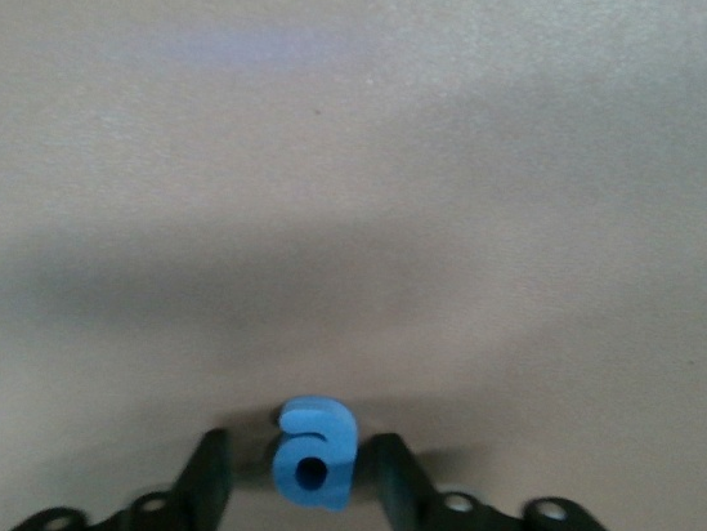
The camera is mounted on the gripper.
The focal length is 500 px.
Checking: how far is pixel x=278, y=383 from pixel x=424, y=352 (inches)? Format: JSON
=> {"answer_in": 1.7}
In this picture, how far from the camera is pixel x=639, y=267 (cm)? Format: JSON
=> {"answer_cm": 13.6}
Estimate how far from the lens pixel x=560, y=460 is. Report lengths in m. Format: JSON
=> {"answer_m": 0.150}
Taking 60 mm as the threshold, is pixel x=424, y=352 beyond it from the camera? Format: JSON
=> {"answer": true}
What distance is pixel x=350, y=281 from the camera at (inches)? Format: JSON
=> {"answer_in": 5.5}
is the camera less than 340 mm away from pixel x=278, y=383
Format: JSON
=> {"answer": true}
